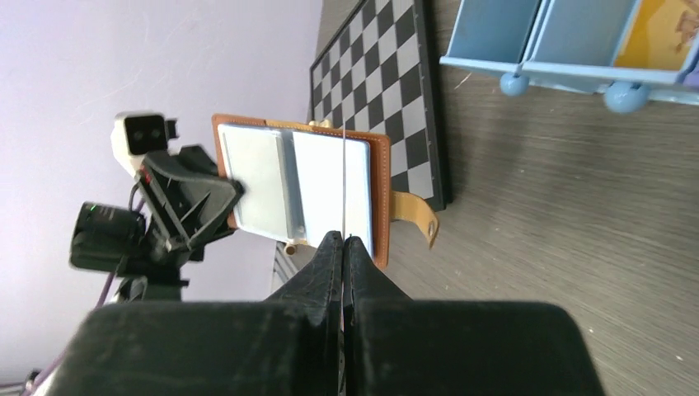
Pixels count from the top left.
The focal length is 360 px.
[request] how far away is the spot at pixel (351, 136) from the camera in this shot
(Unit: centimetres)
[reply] About 22.9cm from the camera.
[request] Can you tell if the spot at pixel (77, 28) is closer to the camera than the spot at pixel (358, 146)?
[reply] no
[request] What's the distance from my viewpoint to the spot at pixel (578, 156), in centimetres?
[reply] It's about 24.5cm away.
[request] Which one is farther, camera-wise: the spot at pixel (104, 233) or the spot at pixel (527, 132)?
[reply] I'd go with the spot at pixel (104, 233).
